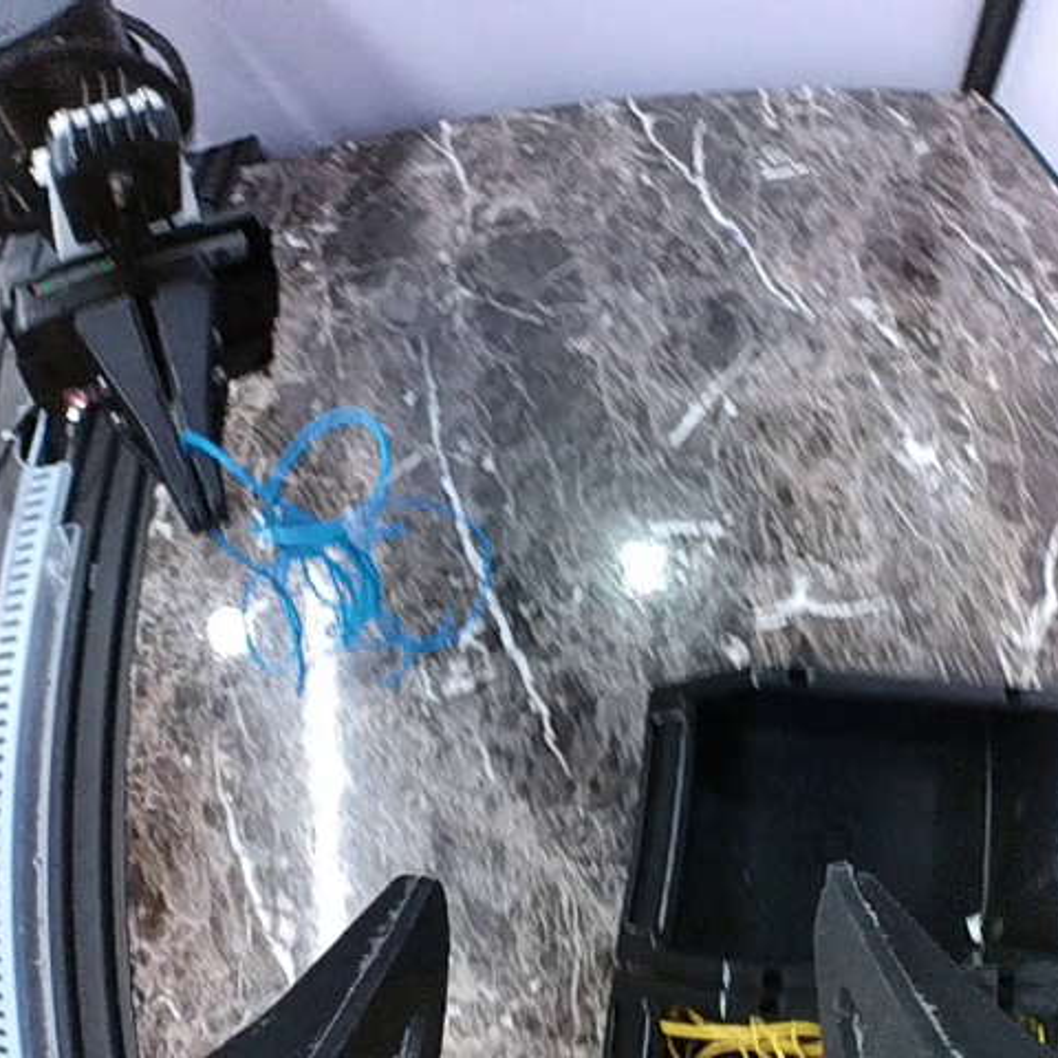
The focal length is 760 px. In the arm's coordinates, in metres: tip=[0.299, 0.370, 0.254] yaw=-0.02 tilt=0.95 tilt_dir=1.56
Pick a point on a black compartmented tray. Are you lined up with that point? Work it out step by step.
Black compartmented tray: at (942, 787)
Where the gripper would land if it went straight down: (644, 911)
Gap right in the image ≈ 0.141 m
Gap up in the image ≈ 0.049 m
Image right, in the arm's axes = (cos(yaw), sin(yaw)) = (cos(-0.02), sin(-0.02)) = (1.000, -0.020)
Image up, in the arm's axes = (-sin(yaw), cos(yaw)) = (0.020, 1.000)
Move = gap right × image right + gap up × image up = 0.141 × (1.000, -0.020) + 0.049 × (0.020, 1.000) = (0.142, 0.046) m
Goal = tip + move = (0.299, 0.370) + (0.142, 0.046) = (0.441, 0.416) m
Length of the move = √(0.142² + 0.046²) = 0.149 m
Lined up (within 0.02 m)? 0.149 ≥ 0.02, so no
